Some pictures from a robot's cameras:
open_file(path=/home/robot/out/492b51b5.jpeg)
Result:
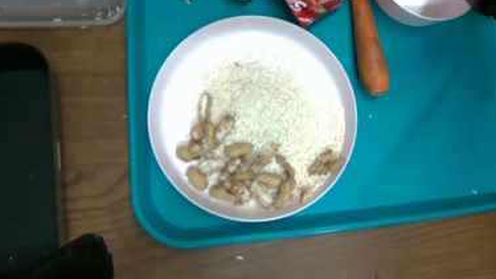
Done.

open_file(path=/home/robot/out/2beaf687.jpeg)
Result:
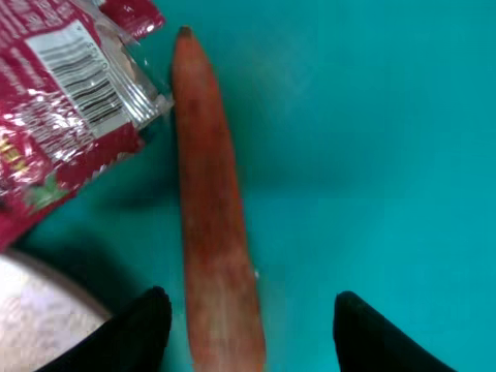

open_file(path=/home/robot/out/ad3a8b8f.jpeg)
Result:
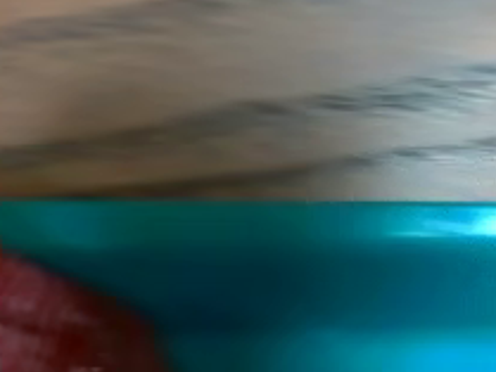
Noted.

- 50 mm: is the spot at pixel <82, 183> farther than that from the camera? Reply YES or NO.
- YES.
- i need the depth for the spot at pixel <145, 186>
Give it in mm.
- It's 105 mm away.
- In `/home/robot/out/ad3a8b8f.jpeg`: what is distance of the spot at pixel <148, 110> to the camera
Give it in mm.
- It's about 106 mm away.
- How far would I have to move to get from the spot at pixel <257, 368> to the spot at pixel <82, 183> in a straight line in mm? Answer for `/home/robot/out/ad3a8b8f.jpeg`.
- About 34 mm, straight-line.
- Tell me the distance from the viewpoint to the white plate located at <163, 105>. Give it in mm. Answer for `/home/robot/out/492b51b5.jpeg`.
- Depth: 391 mm.
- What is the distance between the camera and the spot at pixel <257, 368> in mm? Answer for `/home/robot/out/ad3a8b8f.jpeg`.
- 98 mm, roughly.
